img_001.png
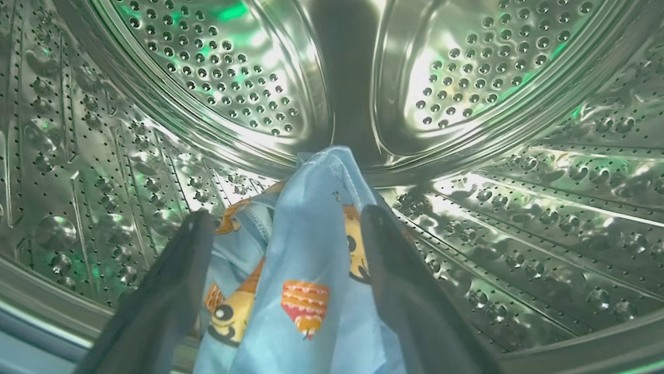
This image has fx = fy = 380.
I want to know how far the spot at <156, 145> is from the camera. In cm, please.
33.1 centimeters
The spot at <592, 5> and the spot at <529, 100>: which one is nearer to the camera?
The spot at <592, 5>
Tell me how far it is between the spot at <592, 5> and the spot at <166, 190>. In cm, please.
36.5 centimeters
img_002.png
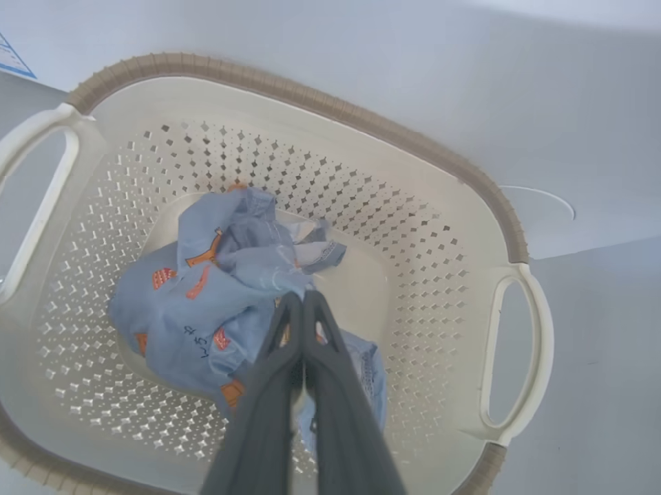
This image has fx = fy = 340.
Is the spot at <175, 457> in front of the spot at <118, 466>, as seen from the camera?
Nope
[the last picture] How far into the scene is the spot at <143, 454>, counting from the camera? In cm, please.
17.4 centimeters
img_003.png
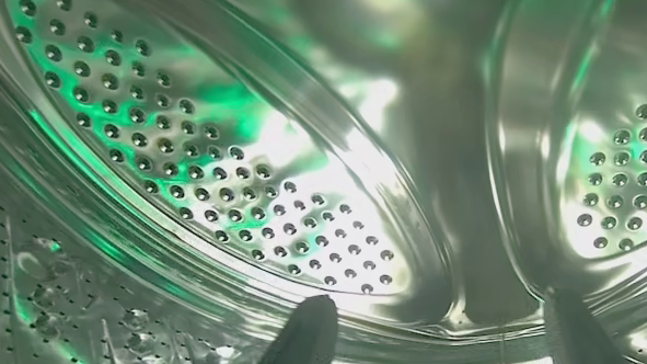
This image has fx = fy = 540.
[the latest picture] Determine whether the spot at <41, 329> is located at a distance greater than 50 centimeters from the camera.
Nope
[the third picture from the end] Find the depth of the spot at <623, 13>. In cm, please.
27.5 centimeters
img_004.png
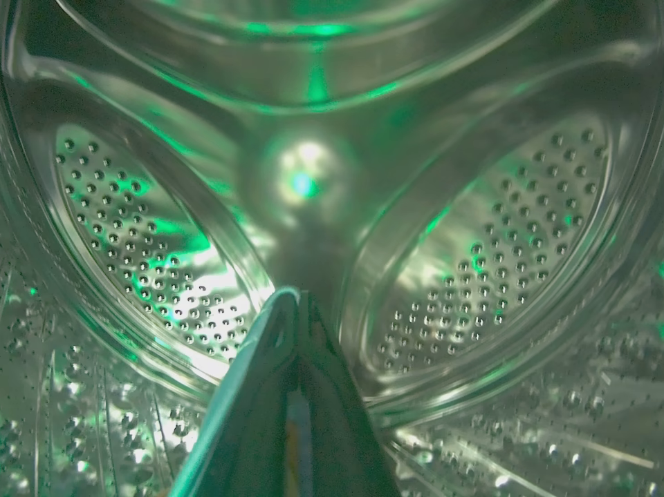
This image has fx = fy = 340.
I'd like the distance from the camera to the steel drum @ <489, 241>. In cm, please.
27.4 centimeters
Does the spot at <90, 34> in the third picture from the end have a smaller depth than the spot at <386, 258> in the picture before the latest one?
Yep
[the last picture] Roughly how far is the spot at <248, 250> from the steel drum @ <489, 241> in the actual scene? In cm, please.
19.4 centimeters
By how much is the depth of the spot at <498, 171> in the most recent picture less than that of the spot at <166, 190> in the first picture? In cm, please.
5.5 centimeters
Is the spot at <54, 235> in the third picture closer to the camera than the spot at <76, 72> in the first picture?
Nope
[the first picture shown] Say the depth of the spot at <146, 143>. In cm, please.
32.1 centimeters
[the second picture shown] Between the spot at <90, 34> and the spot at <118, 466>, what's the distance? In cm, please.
25.1 centimeters
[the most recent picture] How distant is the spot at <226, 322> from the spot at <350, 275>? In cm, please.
12.7 centimeters
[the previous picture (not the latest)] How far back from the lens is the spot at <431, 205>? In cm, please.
30.8 centimeters
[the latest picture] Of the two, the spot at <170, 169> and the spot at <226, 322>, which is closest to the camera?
The spot at <170, 169>
